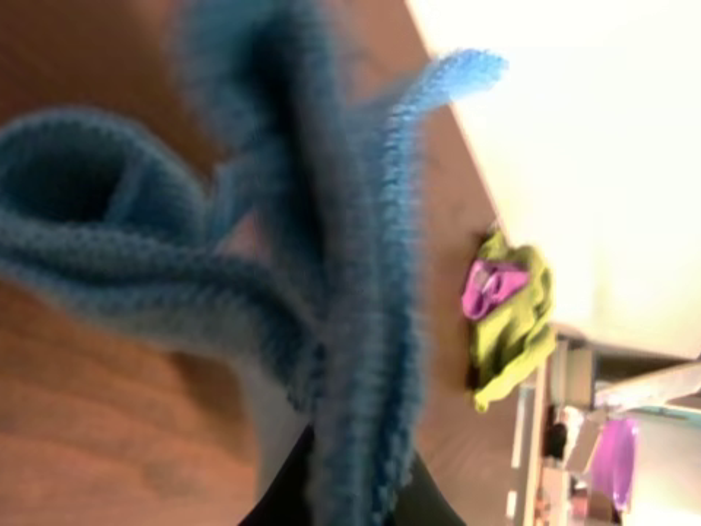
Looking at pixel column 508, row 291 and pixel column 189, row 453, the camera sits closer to pixel column 189, row 453.
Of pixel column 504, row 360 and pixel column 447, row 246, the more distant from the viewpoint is pixel column 504, row 360.
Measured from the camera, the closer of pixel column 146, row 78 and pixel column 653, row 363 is pixel column 146, row 78.
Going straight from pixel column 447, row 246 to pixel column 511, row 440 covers 0.53 metres.
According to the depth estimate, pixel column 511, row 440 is 0.85 metres from the camera.
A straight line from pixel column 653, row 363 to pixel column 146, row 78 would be 1.60 metres long.
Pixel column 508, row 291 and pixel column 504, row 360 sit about 0.09 metres from each other.
